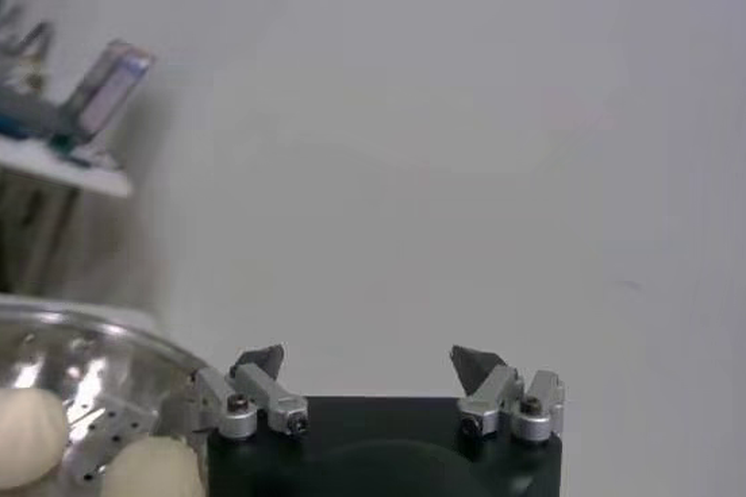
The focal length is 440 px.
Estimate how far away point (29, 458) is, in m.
0.298
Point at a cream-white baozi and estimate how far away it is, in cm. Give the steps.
Location: (156, 466)
Edges: (107, 467), (197, 467)
Size in pixels = 197 - 107 = 90 px
Actual size ≈ 6.4 cm
Depth = focal length × actual size / size in pixels = 440 × 6.4 / 90 = 31.3 cm
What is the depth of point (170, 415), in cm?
40.3
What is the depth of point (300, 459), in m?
0.131
